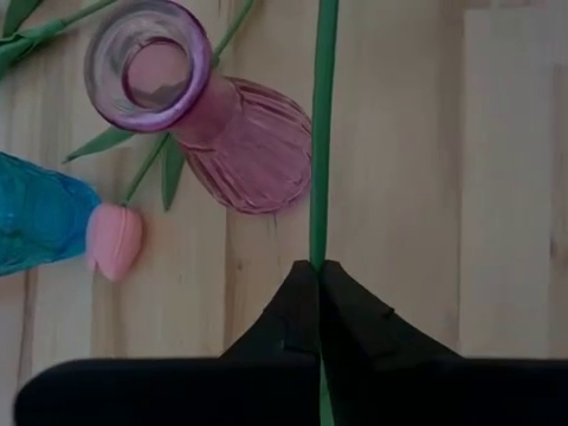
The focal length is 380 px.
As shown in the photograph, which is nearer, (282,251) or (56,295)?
(282,251)

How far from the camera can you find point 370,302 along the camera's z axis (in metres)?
0.079

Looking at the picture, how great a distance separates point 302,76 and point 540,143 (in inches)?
5.62

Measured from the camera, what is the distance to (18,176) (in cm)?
19.3

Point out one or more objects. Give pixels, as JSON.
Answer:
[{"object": "pink glass vase", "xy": [187, 107]}, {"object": "green stem", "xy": [318, 247]}]

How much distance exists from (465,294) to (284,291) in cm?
17.2

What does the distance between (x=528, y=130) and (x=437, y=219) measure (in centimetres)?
7.1

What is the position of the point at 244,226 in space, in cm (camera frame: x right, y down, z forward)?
(-2.5, 0.9, 24.1)

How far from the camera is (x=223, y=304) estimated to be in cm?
24.2

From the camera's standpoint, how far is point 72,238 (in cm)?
23.0

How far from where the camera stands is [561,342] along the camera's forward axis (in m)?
0.208

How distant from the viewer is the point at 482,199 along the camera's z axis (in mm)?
218

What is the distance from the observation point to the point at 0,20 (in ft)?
0.895

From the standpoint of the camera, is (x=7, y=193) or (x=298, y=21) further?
(x=298, y=21)

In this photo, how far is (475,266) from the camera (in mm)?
218

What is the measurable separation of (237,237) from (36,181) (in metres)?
0.114

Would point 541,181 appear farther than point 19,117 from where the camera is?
No

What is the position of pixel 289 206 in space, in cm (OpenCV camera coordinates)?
(0.3, -0.4, 23.6)
